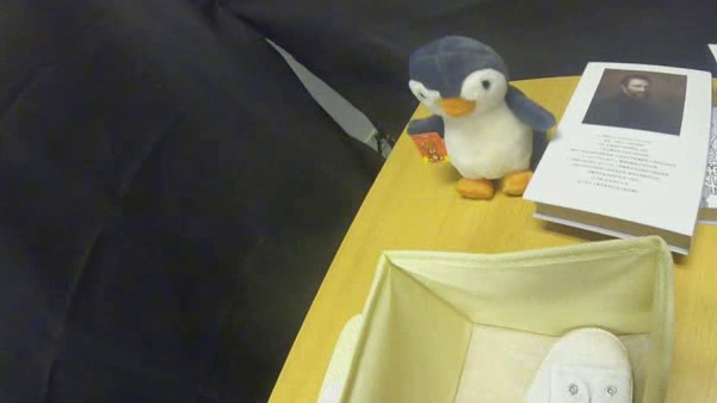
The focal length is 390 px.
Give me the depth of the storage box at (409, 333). About 283 millimetres
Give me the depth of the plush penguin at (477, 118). About 412 millimetres
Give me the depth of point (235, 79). About 916 millimetres
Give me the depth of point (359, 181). About 1113 millimetres
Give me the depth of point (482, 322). About 342 millimetres
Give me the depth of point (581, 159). About 361 millimetres
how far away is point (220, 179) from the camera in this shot About 898 millimetres
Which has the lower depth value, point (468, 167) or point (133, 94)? Point (468, 167)
